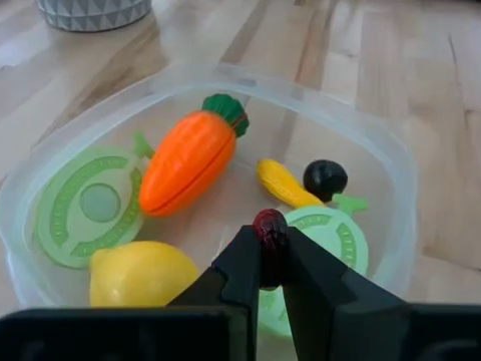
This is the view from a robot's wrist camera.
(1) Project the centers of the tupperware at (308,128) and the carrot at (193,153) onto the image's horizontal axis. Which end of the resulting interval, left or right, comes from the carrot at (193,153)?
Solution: left
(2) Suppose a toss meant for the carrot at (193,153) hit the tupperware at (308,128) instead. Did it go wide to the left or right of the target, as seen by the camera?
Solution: right
